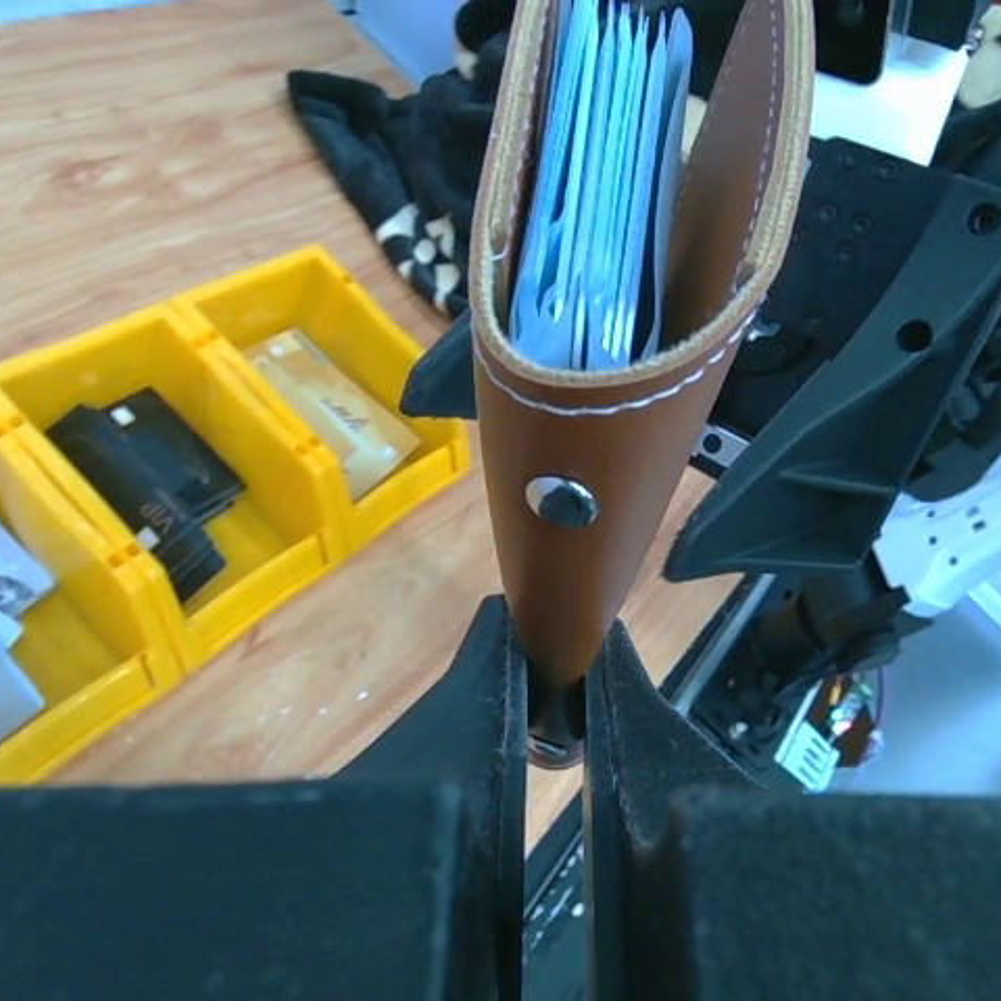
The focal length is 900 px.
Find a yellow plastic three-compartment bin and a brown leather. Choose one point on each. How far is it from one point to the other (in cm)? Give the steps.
Yellow plastic three-compartment bin: pixel (113, 641), depth ≈ 46.2 cm
Brown leather: pixel (599, 428), depth ≈ 7.2 cm
Difference across the image ≈ 24.8 cm
Depth difference = 46.2 - 7.2 = 39.0 cm
Straight-line distance = √(difference across the image² + depth difference²) = √(24.8² + 39.0²) = 46.2 cm
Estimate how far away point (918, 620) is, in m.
0.591
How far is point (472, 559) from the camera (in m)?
0.626
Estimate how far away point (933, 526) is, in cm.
57.3
